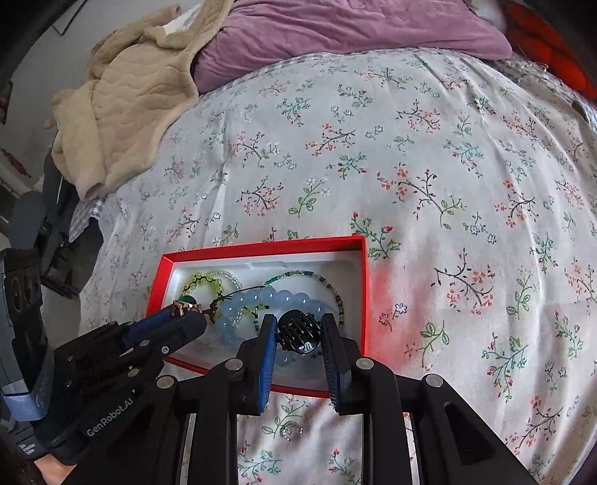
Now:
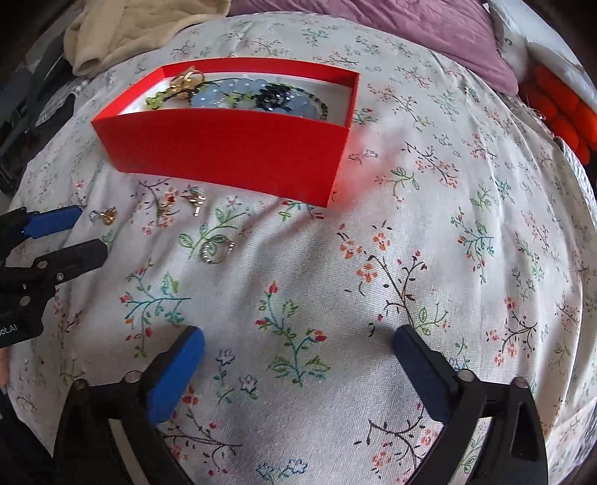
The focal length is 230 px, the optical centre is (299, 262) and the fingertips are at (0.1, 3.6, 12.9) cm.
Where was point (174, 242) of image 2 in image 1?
[260, 432]
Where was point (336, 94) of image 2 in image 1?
[347, 270]
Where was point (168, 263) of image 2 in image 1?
[261, 444]
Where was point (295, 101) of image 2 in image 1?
[310, 312]
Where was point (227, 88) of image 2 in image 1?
[240, 303]
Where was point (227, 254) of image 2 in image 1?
[299, 433]
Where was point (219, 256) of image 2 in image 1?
[294, 435]
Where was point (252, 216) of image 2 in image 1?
[309, 407]
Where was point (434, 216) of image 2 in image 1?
[464, 363]
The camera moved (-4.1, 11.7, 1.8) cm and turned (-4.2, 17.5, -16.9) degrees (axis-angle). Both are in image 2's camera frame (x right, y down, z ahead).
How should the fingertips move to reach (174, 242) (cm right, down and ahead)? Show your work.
Same point in image 1: (260, 432)
Lens distortion: too large to triangulate
Estimated depth ≈ 12.1 cm
Right of the camera ≈ -7.4 cm
Down from the camera ≈ -1.1 cm
From the fingertips = (right, down, depth) - fingertips = (-7.4, -1.1, 12.1) - (0.1, 3.6, 12.9) = (-7.5, -4.7, -0.8) cm
If I closed now, would that point be between the fingertips? no
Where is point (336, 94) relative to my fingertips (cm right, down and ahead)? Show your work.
Same point in image 1: (347, 270)
Lens distortion: too large to triangulate
Estimated depth ≈ 12.7 cm
Right of the camera ≈ 2.6 cm
Down from the camera ≈ -11.6 cm
From the fingertips = (right, down, depth) - fingertips = (2.6, -11.6, 12.7) - (0.1, 3.6, 12.9) = (2.5, -15.2, -0.2) cm
If I closed now, would that point be between the fingertips? no
